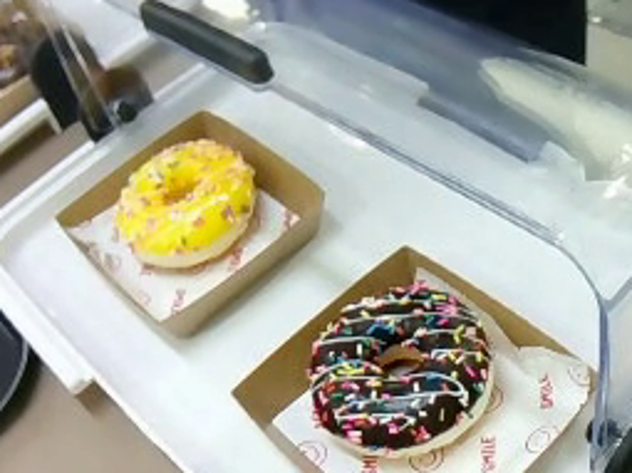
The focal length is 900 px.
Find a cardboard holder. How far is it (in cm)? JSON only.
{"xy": [278, 177], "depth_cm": 56.4}
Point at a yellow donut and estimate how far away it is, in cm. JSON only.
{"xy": [187, 206], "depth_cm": 54.7}
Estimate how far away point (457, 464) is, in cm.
43.0
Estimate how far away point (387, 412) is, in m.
0.426
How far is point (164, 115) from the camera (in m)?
0.651
